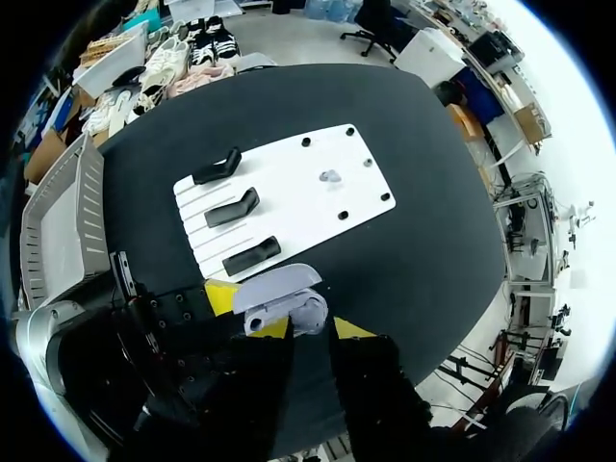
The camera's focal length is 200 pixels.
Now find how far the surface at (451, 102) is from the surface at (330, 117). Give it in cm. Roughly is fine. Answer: 223 centimetres
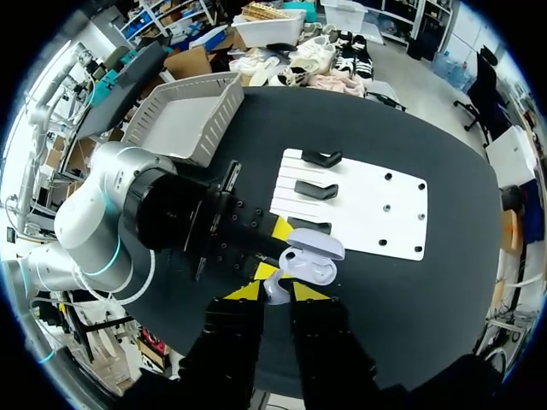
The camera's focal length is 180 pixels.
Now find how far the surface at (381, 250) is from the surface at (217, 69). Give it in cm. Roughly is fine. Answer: 159 centimetres
